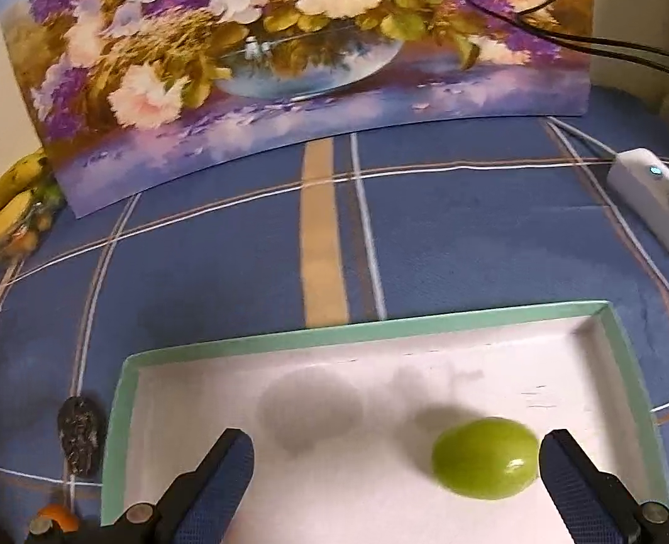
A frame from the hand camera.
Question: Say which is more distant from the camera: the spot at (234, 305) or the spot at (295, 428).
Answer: the spot at (234, 305)

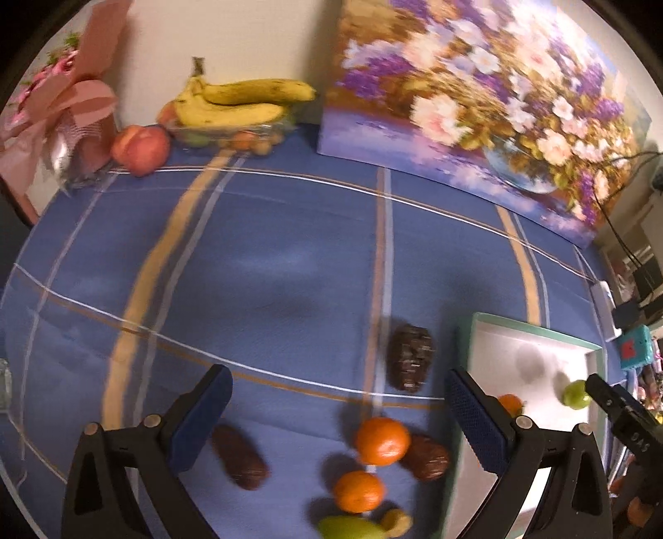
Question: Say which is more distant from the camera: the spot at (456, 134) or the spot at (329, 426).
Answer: the spot at (456, 134)

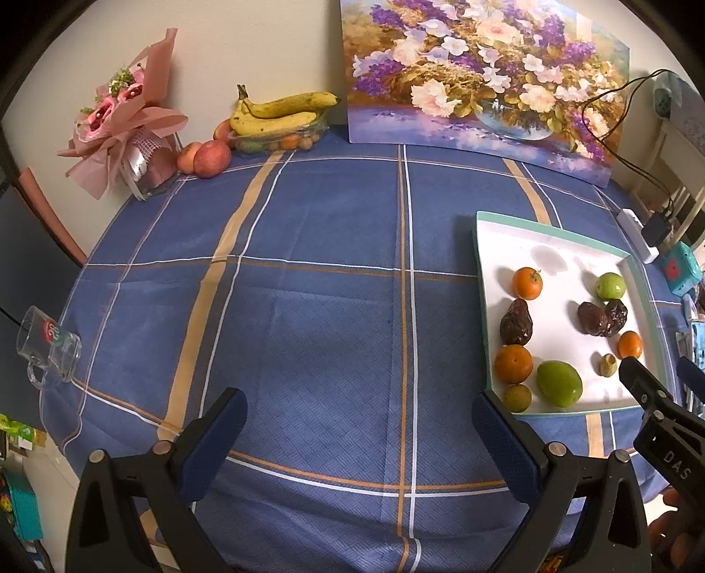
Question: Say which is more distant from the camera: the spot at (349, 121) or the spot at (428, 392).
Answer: the spot at (349, 121)

